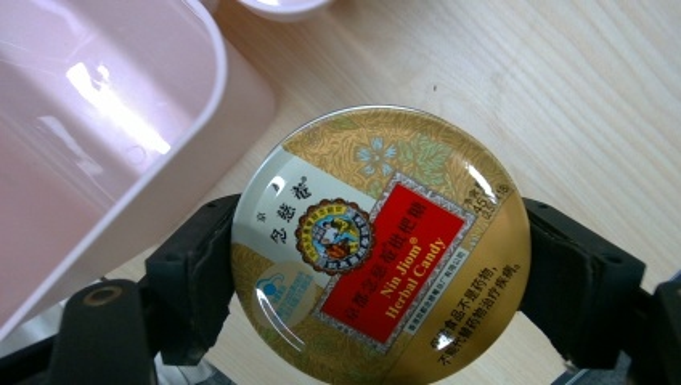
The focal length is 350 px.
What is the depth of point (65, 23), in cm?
22.5
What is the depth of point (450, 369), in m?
0.07
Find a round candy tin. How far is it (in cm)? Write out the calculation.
Location: (381, 231)
Opposite edges: (233, 245), (529, 245)
Size in the image = 529 - 233 = 296 px
Actual size ≈ 6.0 cm
Distance = focal length × actual size / size in the image = 350 × 6.0 / 296 = 7.1 cm
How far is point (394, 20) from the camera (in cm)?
22.9
